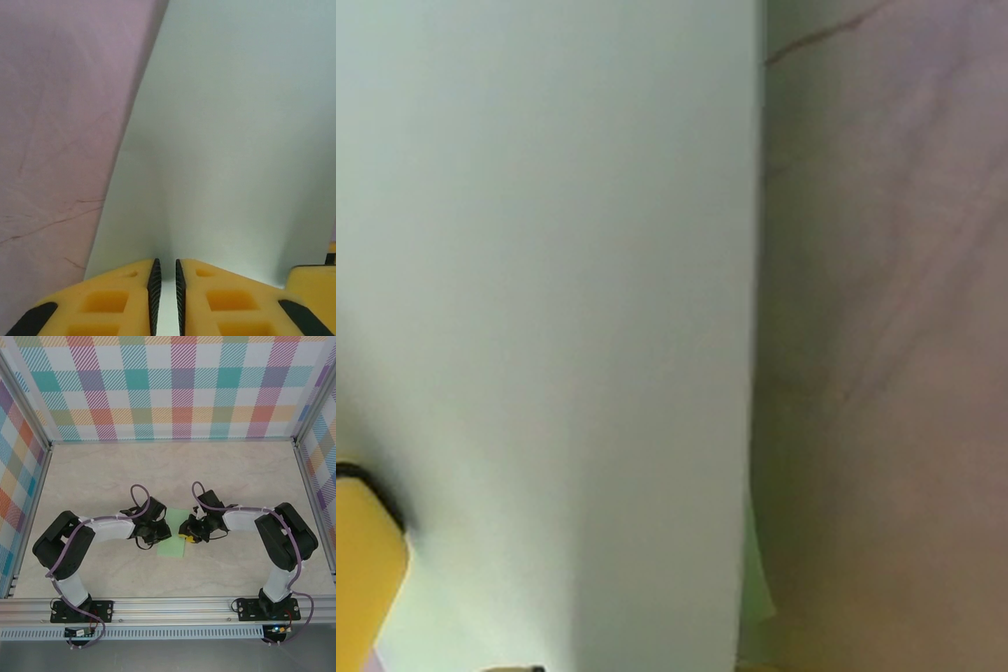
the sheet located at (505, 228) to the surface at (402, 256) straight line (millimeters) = 20
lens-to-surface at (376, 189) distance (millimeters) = 92
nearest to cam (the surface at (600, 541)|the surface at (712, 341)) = surface at (712, 341)
